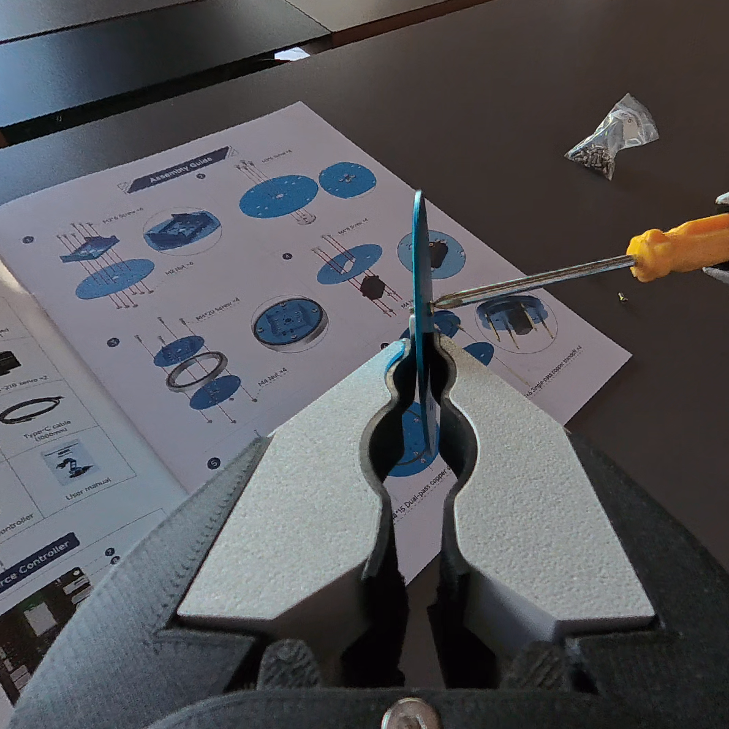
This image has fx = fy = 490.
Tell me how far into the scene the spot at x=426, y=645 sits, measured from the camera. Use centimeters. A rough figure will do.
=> ~17 centimeters
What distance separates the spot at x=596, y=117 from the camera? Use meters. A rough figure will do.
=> ~0.38 meters
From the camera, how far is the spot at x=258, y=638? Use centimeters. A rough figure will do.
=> ~6 centimeters
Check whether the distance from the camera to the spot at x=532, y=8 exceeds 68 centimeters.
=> nope
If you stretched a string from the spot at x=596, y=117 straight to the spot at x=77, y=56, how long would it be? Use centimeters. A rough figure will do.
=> ~38 centimeters
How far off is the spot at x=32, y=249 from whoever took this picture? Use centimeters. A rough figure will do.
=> ~28 centimeters
